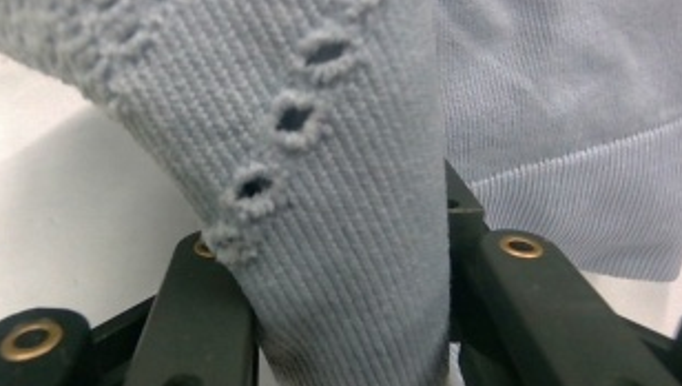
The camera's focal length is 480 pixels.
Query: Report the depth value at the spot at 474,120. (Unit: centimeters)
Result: That's 13.6 centimeters.
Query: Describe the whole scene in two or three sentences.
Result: A greyish ribbed knit fabric with a row of small holes fills the middle of the view, between dark gripper parts with brass-coloured fittings. More of a similar knit with a seamed edge lies behind it on the right. The background is a pale, plain surface.
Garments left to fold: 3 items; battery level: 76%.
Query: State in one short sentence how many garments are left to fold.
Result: There are 3 items left to fold.
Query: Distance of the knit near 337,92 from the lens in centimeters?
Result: About 5.6 centimeters.
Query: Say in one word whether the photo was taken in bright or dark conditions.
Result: Bright
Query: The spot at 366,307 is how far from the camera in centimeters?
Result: About 6.8 centimeters.
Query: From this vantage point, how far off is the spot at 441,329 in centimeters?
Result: The spot at 441,329 sits about 7.8 centimeters away.
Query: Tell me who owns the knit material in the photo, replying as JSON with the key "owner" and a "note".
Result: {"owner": null, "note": "The photo can't show who owns the knit material."}
